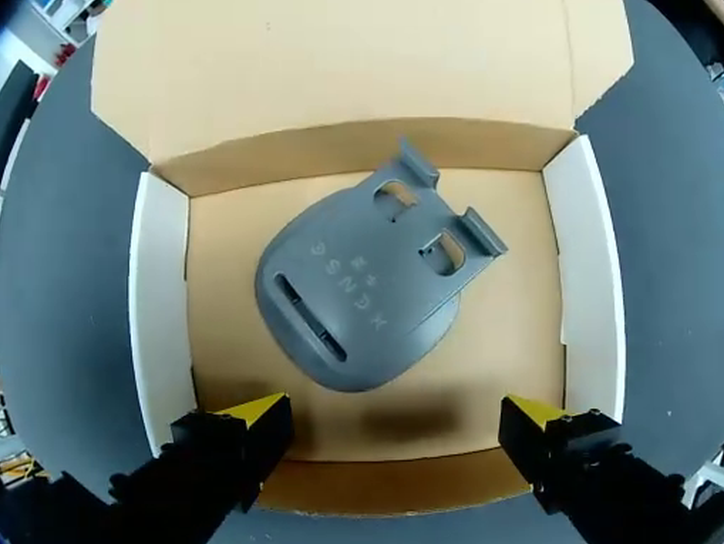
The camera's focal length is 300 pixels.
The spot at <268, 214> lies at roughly 5 in from the camera.
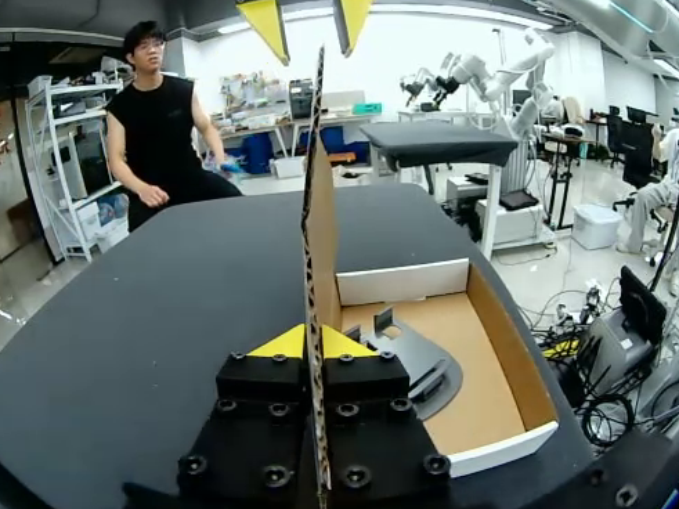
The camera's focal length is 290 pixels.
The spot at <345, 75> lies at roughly 159 in from the camera.
